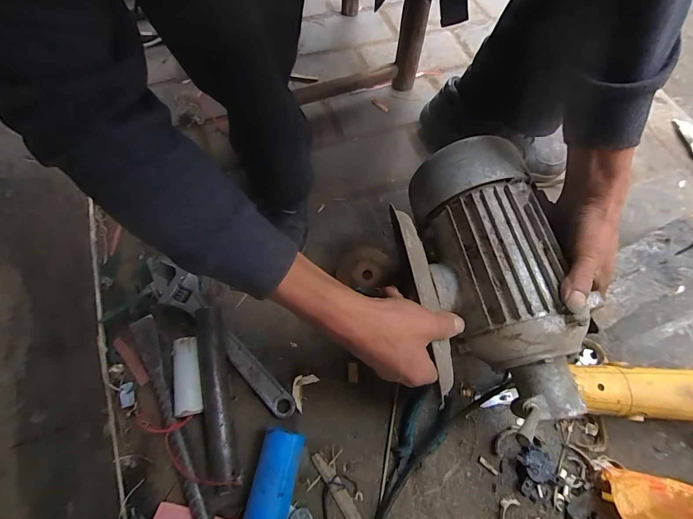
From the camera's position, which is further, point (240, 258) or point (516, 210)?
point (516, 210)

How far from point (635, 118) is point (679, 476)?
1.506 feet

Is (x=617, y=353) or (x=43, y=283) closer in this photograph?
(x=43, y=283)

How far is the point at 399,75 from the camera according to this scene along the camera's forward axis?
0.687 meters

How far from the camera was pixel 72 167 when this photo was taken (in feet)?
0.699

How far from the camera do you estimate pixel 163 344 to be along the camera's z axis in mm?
473

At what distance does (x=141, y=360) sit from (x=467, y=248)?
459mm

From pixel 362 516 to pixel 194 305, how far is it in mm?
355

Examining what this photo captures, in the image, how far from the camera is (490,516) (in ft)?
1.350

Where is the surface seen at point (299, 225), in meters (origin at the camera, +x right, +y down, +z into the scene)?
(-0.070, -0.052, 0.509)

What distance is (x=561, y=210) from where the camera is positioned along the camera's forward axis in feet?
1.248

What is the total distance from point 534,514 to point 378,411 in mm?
223

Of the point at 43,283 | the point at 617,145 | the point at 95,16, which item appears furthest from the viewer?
the point at 43,283

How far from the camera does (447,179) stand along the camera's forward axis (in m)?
0.410

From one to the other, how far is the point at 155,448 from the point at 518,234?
51.9cm

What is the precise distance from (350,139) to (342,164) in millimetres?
64

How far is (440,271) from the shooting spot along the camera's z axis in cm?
39.9

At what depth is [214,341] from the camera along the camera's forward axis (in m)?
0.447

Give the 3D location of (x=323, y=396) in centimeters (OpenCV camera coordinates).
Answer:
(-3.1, 18.7, 45.8)

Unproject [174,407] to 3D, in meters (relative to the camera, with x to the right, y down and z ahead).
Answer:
(-0.216, 0.187, 0.424)

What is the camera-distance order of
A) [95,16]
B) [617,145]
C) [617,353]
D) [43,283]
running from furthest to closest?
[617,353]
[43,283]
[617,145]
[95,16]

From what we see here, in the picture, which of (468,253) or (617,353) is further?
(617,353)

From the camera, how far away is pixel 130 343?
1.576ft
